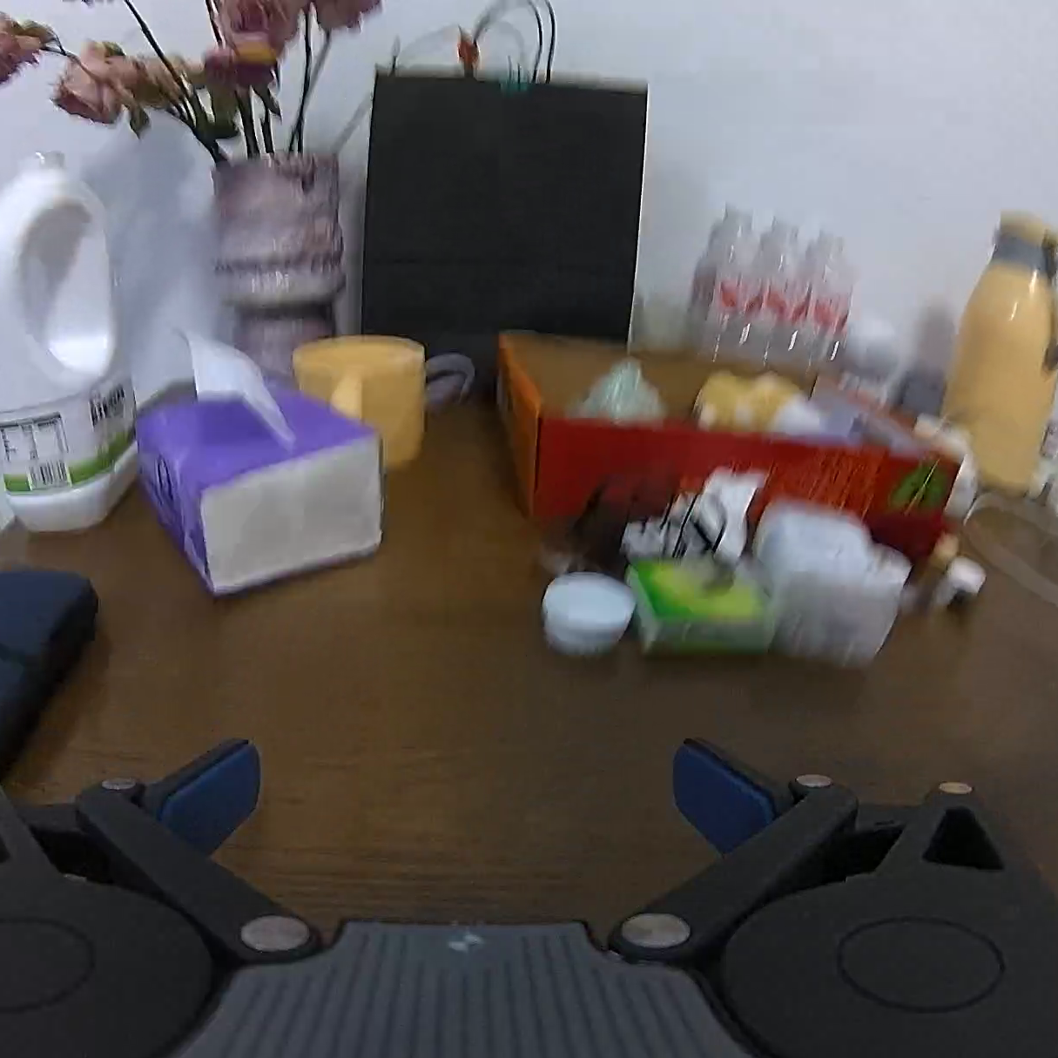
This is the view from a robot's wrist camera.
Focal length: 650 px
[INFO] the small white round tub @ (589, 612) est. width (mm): 42
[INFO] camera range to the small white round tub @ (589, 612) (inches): 11.2
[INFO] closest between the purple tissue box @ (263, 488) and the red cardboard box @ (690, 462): purple tissue box
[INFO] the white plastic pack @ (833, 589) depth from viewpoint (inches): 10.7
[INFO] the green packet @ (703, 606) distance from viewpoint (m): 0.287
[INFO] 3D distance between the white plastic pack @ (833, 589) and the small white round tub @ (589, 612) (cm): 12.0
